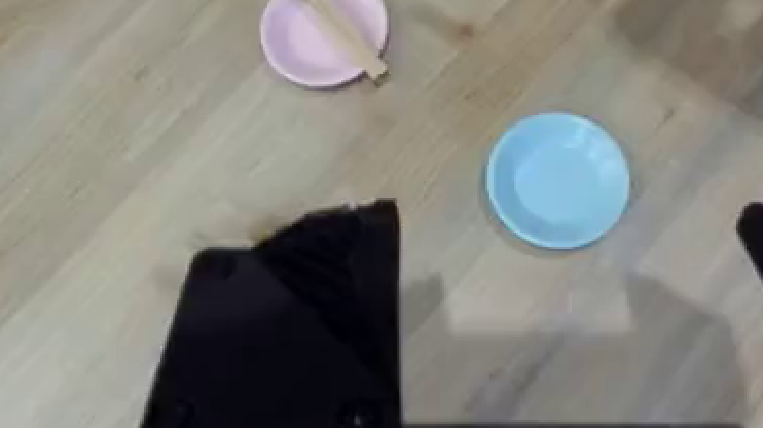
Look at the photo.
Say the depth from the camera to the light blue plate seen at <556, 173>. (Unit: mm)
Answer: 429 mm.
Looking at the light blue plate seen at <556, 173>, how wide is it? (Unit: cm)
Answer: 8.0 cm.
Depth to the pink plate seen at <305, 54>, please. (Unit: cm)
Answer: 46.6 cm.
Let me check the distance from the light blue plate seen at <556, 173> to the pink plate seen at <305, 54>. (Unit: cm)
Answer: 17.0 cm.
